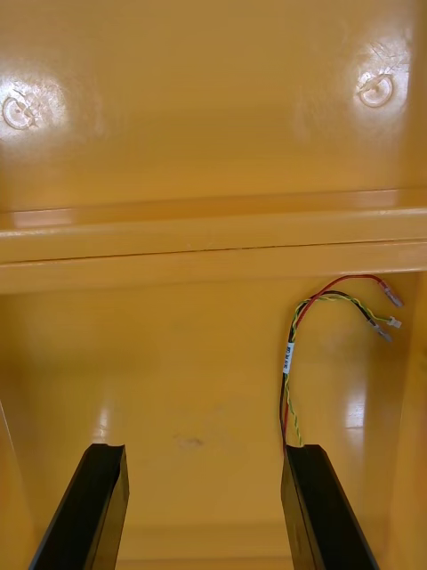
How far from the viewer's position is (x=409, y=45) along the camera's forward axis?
0.193 metres

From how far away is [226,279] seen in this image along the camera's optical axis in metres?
0.165

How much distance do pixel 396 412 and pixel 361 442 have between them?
0.035m

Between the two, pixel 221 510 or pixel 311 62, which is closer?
pixel 311 62

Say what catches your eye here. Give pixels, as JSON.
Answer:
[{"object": "cable", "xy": [288, 354]}]

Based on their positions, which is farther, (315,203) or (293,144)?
(293,144)

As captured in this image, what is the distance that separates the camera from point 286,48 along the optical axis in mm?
193

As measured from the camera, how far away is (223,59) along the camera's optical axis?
195 mm

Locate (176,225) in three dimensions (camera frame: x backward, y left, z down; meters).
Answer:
(-0.158, 0.013, -0.026)

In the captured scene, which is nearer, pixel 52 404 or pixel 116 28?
pixel 116 28

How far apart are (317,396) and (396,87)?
0.675 feet

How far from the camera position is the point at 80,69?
19.7 cm

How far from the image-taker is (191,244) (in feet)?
0.526

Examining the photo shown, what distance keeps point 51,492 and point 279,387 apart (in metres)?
0.207

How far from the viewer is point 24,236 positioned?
16.0 cm

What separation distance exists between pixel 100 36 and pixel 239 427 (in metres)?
0.269

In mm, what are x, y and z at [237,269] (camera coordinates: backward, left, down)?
(-164, -15, -7)

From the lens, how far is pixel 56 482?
0.281 meters
